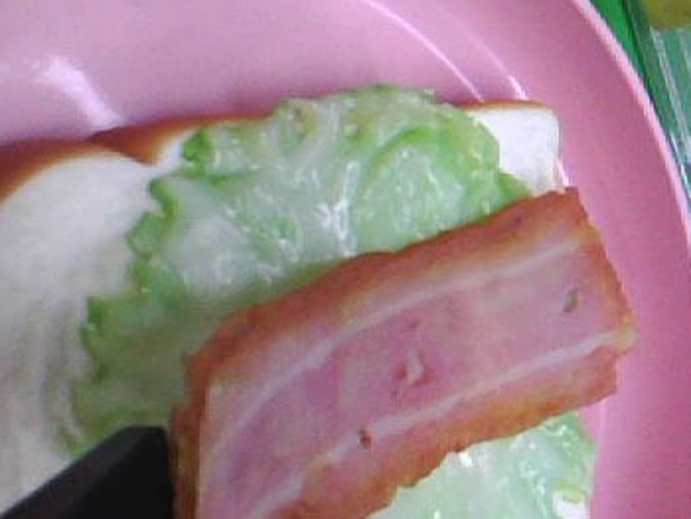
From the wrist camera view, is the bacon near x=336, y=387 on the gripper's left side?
Yes.
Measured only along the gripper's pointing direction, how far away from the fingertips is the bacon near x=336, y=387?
Roughly 42 mm.
